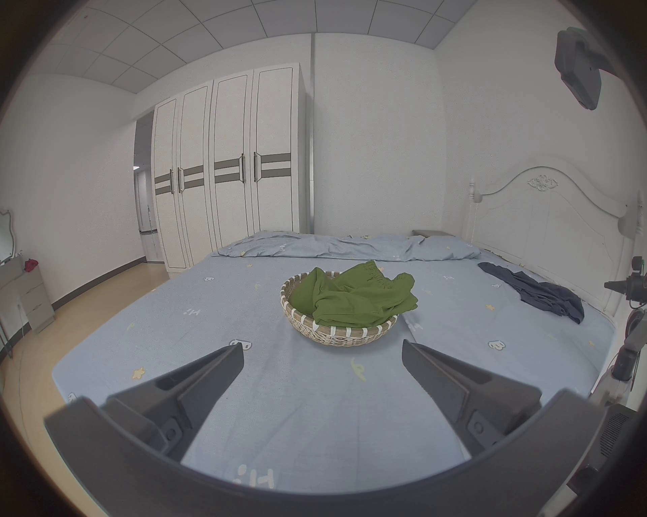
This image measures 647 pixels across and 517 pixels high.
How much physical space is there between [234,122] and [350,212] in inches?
55.55

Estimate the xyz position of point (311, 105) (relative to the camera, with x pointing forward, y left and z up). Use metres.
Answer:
(1.474, 0.127, 1.622)

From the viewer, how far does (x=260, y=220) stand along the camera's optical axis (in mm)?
1400

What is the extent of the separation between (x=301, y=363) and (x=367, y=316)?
154 millimetres

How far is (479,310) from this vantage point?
41.9 cm

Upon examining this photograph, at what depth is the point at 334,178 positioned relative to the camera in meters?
1.738

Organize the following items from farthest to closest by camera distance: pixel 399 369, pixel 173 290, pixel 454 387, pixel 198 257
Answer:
pixel 198 257 → pixel 173 290 → pixel 399 369 → pixel 454 387

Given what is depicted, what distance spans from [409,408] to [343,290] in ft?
0.874

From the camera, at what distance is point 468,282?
0.601 m

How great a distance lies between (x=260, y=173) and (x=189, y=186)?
2.440ft

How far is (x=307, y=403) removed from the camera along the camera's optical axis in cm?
22.3

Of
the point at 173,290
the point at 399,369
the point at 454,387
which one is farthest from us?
the point at 173,290

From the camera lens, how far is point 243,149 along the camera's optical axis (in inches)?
47.54

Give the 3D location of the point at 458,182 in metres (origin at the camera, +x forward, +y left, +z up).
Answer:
(1.435, -1.398, 0.786)

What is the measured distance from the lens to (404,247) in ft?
3.056

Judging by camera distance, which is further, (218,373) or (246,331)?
(246,331)

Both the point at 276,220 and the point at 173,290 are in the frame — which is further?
the point at 276,220

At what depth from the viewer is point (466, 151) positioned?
4.007 ft

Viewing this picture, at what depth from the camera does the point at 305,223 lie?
1760mm

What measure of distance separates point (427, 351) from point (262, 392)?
0.284 metres

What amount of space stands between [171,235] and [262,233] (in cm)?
115.3

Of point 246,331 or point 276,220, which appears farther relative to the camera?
point 276,220

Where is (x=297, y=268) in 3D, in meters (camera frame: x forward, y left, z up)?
(0.768, 0.116, -0.044)
